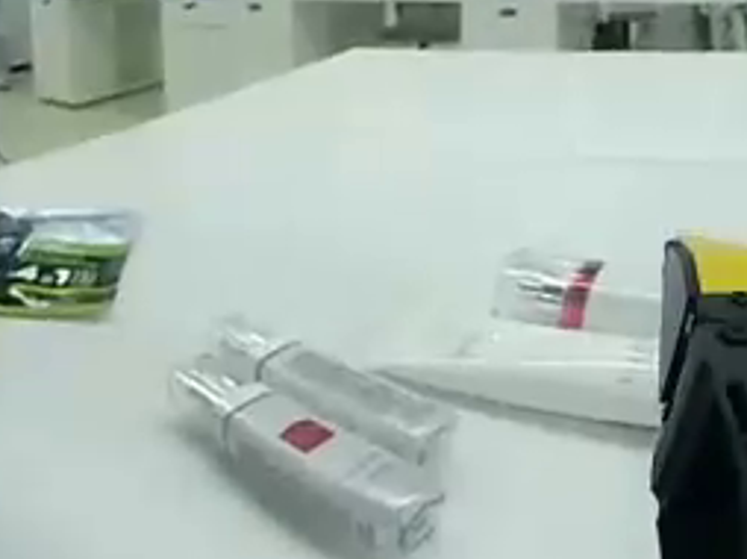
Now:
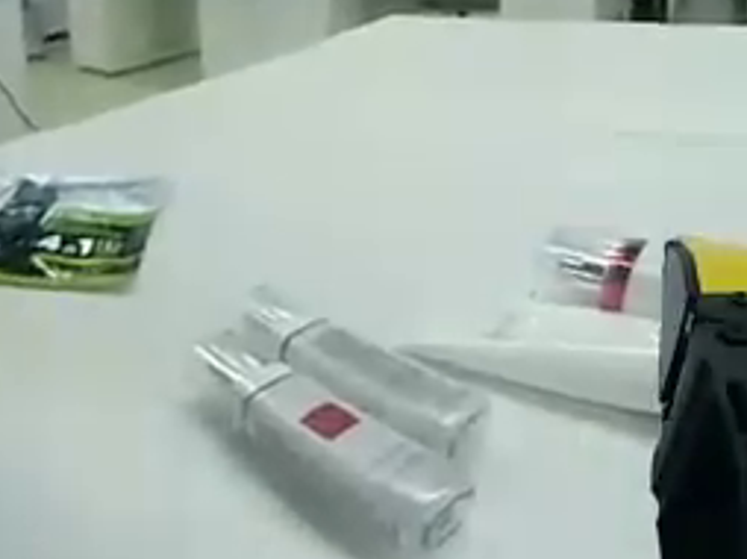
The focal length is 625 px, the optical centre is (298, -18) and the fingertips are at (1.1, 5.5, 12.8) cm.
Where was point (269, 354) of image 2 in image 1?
[245, 376]
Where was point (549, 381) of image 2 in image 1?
[512, 395]
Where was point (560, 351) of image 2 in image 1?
[522, 367]
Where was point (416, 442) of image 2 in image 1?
[388, 452]
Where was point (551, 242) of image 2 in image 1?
[513, 265]
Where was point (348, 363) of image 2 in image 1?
[321, 382]
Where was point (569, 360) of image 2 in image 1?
[531, 375]
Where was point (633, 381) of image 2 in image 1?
[597, 393]
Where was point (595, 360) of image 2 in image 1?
[558, 374]
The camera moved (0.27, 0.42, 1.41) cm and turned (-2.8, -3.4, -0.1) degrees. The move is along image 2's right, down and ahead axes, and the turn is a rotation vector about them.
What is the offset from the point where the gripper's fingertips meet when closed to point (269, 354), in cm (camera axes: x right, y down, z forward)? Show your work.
In image 1: (245, 376)
Lens distortion: too large to triangulate
Depth by eye ≈ 21.4 cm
Right of the camera ≈ -1.1 cm
Down from the camera ≈ 14.6 cm
Offset = (right, down, depth) - fingertips = (-1.1, 14.6, 21.4) - (1.1, 5.5, 12.8) = (-2.2, 9.1, 8.6) cm
Between the fingers? no
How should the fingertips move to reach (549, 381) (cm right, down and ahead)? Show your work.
In image 1: (512, 395)
Lens distortion: too large to triangulate
Depth by eye ≈ 19.6 cm
Right of the camera ≈ 10.0 cm
Down from the camera ≈ 15.9 cm
Offset = (right, down, depth) - fingertips = (10.0, 15.9, 19.6) - (1.1, 5.5, 12.8) = (8.9, 10.4, 6.8) cm
Between the fingers? no
